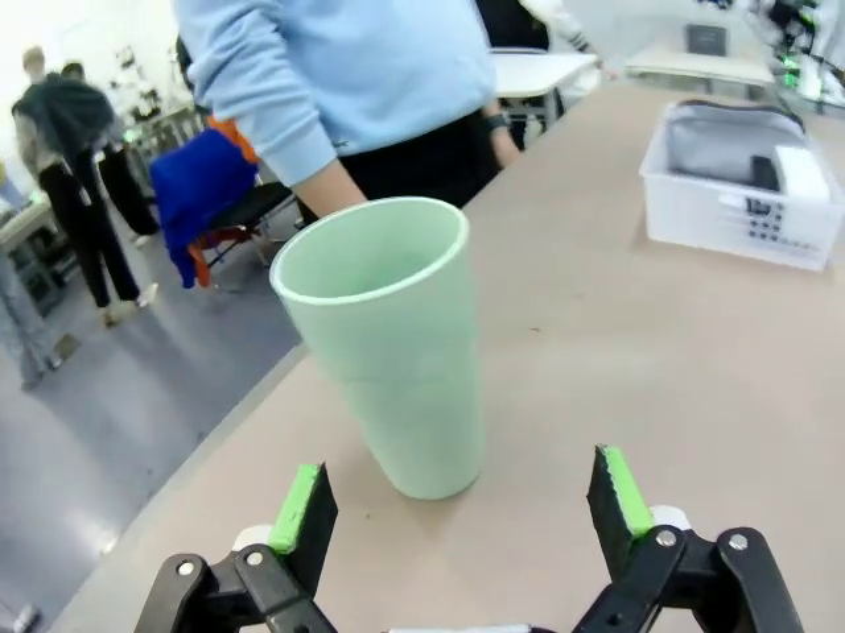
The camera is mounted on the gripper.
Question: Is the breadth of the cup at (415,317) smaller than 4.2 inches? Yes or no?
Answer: Yes

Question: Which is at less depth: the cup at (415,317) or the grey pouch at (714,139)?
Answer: The cup is closest.

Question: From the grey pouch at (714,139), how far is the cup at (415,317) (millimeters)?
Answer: About 535 millimeters, straight-line.

